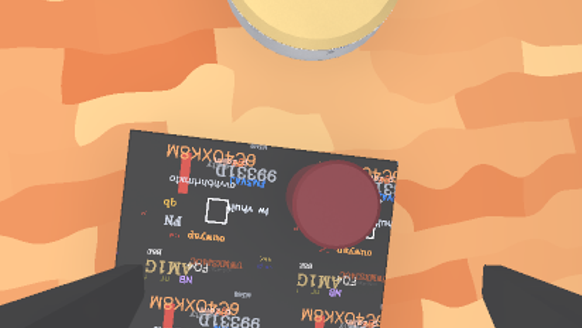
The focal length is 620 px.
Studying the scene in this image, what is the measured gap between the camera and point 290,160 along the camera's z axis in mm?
278

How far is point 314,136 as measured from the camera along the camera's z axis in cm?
31.2

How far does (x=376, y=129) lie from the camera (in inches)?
12.32

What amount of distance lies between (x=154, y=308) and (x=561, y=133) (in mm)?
219

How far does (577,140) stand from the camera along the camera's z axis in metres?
0.316

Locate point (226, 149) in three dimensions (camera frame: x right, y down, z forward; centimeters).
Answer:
(-2.8, -0.6, 27.7)

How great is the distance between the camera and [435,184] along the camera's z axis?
313mm

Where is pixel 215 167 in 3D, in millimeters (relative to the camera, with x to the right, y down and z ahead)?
(-33, 2, 277)

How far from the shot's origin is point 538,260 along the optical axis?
31.5 centimetres

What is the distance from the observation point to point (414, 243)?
1.026 feet

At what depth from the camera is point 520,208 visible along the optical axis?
315 millimetres
